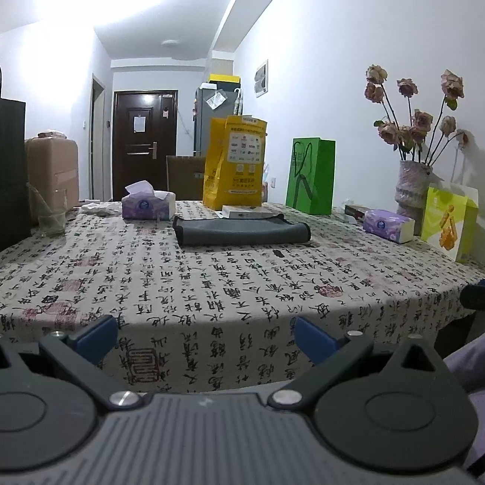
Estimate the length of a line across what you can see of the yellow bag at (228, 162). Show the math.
Real size ≈ 19.4 cm
Edges: (205, 161), (263, 165)
Apparent size = √((263 − 205)² + (165 − 161)²) = 58 px
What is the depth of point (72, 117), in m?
2.574
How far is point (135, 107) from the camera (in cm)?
442.3
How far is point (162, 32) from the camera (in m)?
2.955
